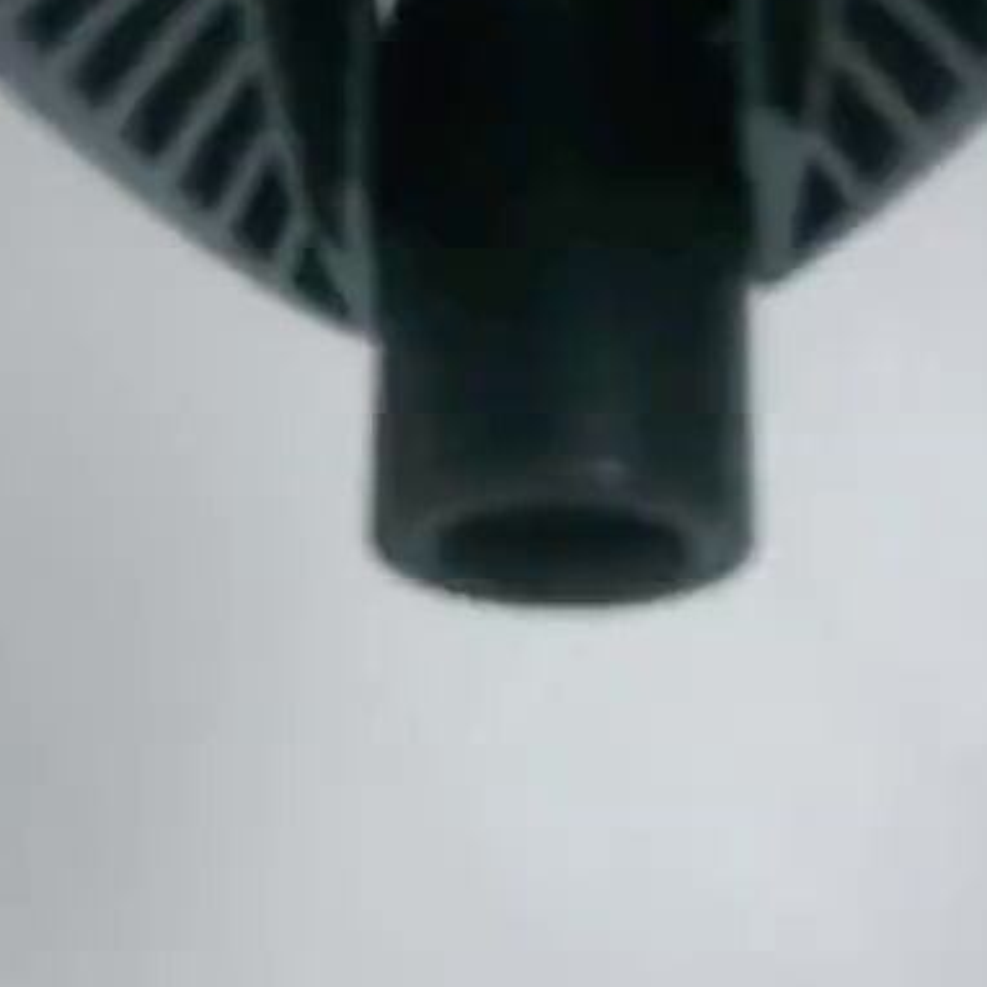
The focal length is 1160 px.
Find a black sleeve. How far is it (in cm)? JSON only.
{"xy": [561, 394], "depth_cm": 7.0}
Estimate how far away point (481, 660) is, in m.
0.217
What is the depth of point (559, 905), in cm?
22.7
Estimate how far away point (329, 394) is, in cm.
20.7
